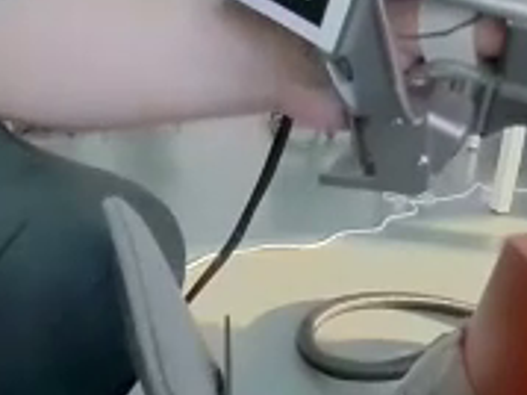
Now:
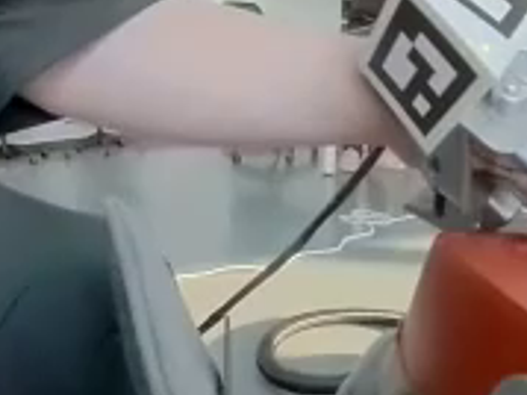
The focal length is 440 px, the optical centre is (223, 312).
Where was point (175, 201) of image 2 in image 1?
[210, 175]
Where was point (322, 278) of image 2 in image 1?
[364, 258]
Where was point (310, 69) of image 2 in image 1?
moved
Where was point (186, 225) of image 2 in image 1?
[219, 201]
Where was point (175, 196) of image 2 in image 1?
[210, 169]
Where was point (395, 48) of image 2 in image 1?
moved
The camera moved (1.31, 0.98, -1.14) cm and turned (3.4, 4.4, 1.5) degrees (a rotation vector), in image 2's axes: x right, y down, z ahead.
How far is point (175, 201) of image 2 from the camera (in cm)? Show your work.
Same point in image 1: (210, 175)
Lens distortion: small
Corrected for the turn = (210, 175) rotated by (-3.4, -4.4, -1.5) degrees = (173, 203)
Disparity in x = 173 - 175 = -2 px, too small to triangulate
Depth by eye ≈ 187.3 cm
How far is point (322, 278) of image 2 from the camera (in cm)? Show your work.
Same point in image 1: (364, 258)
Lens distortion: small
Corrected for the turn = (364, 258) rotated by (-3.4, -4.4, -1.5) degrees = (326, 282)
Disparity in x = 326 - 322 = 4 px, too small to triangulate
Depth by eye ≈ 112.3 cm
